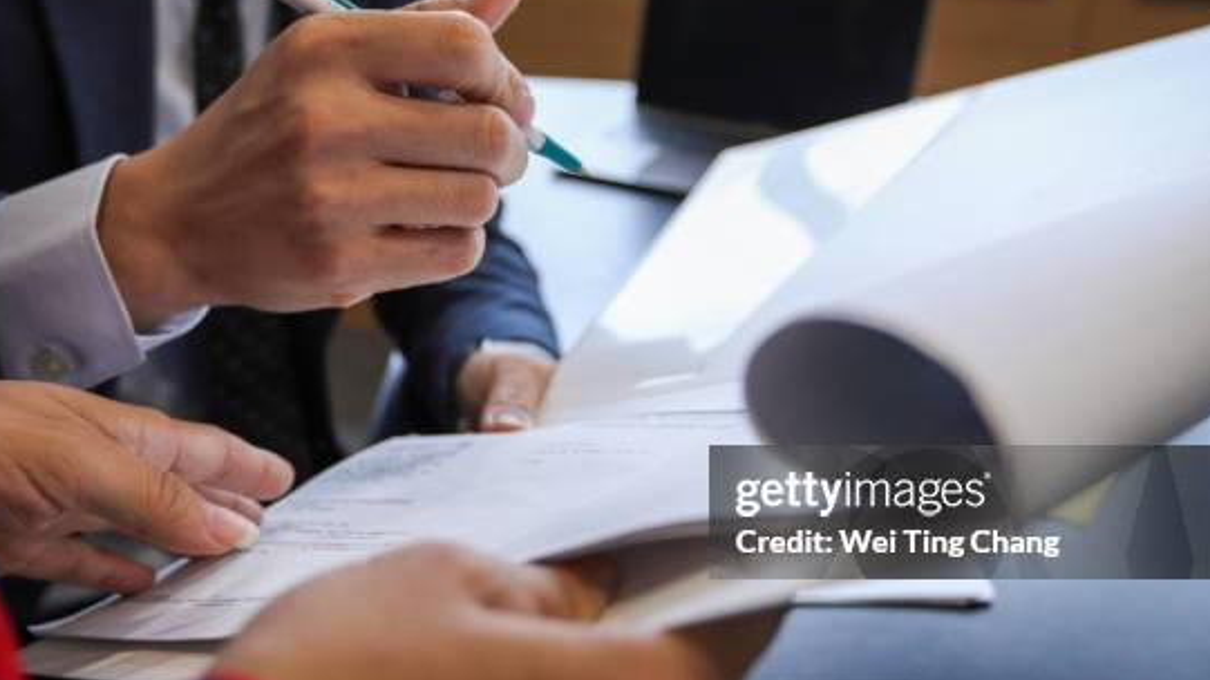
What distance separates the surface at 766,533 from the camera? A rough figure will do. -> 24 inches
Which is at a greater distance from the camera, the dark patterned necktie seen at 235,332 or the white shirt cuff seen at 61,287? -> the dark patterned necktie
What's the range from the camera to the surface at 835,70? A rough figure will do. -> 55 inches
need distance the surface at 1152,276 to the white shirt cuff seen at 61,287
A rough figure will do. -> 17 inches
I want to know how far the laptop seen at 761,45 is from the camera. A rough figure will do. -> 56 inches
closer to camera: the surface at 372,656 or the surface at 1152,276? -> the surface at 372,656
